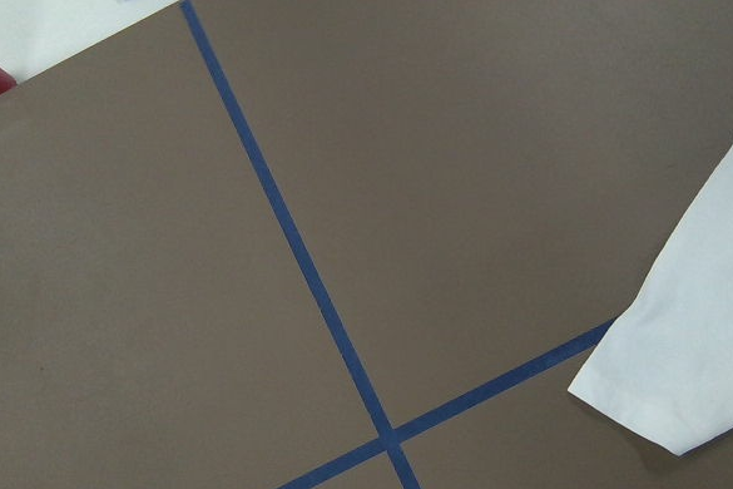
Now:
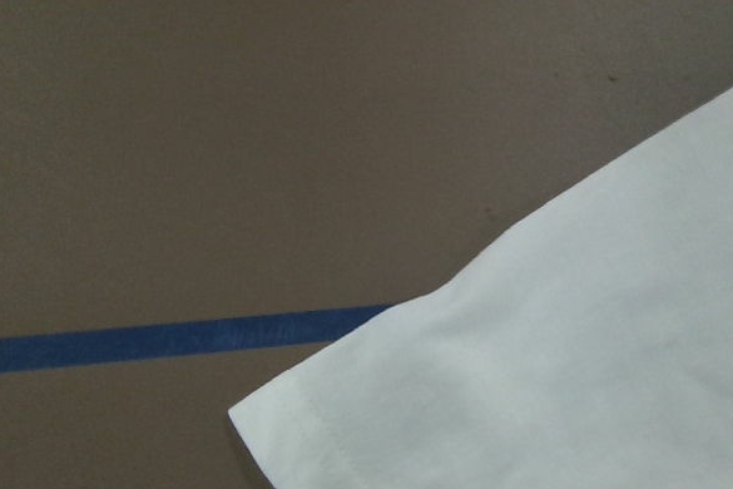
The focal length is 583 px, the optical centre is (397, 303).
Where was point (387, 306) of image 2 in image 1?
[614, 319]
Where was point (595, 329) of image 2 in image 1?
[715, 291]
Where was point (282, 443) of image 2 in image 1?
[597, 394]
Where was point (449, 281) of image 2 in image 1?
[636, 297]
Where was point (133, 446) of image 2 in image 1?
[535, 419]
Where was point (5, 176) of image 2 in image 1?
[428, 329]
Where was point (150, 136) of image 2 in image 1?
[476, 287]
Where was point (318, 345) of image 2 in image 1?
[590, 349]
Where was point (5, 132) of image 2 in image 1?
[418, 311]
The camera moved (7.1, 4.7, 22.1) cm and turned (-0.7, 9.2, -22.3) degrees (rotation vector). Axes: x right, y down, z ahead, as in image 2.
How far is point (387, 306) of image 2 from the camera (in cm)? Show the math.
In image 1: (614, 319)
Lens distortion: small
Corrected for the turn = (614, 319) rotated by (0.7, -9.2, 22.3) degrees = (495, 372)
Disparity in x = 495 - 387 = 108 px
Pixels from centre = 495 - 397 = 98 px
Depth = (focal length * move right - pixels from centre * move ahead) / disparity = (583 * 7.1 - 98 * 22.1) / 108 = (4139.3 - 2165.8) / 108 = 1973.5 / 108 = 18.3 cm
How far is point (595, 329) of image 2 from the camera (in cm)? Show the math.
In image 1: (715, 291)
Lens distortion: small
Corrected for the turn = (715, 291) rotated by (0.7, -9.2, 22.3) degrees = (588, 381)
Disparity in y = 381 - 329 = 52 px
Pixels from centre = 381 - 303 = 78 px
Depth = (focal length * move down - pixels from centre * move ahead) / disparity = (583 * 4.7 - 78 * 22.1) / 52 = (2740.1 - 1723.8) / 52 = 1016.3 / 52 = 19.5 cm
